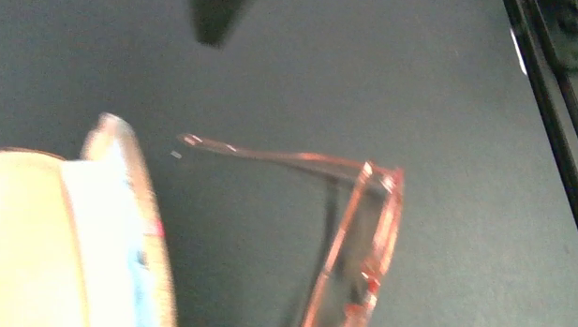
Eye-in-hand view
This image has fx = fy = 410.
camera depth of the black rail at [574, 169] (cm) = 26.9
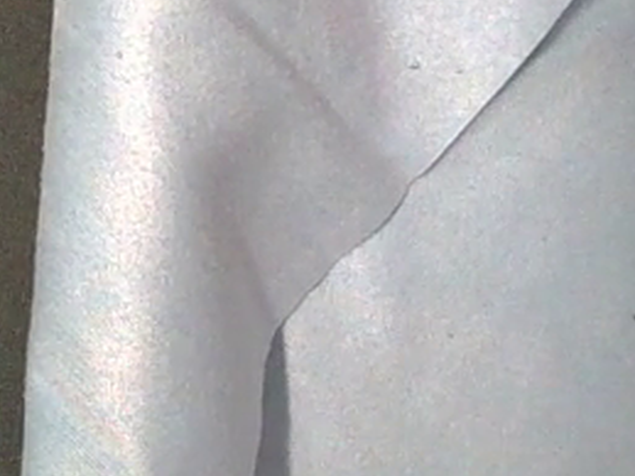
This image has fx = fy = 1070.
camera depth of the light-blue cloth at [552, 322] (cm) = 13.8
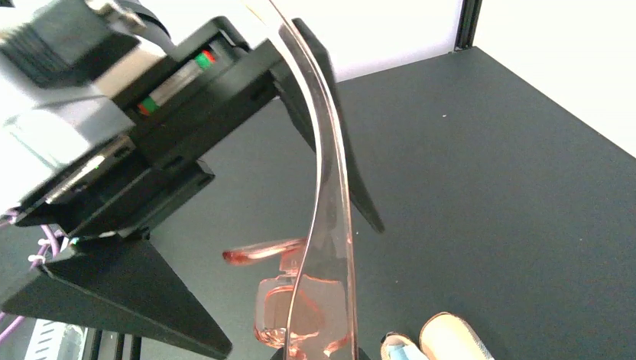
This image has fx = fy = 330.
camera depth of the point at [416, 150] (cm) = 54.1
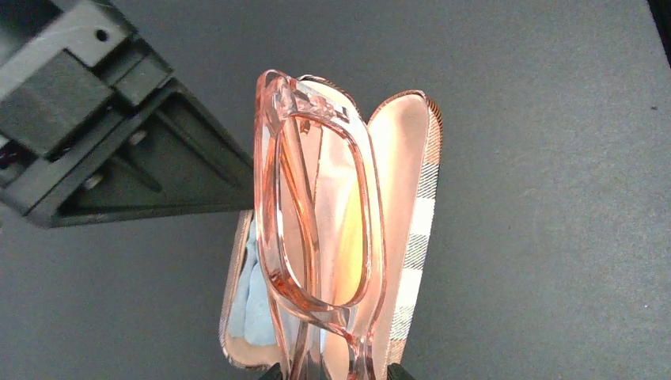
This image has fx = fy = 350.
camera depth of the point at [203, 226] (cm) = 25.7
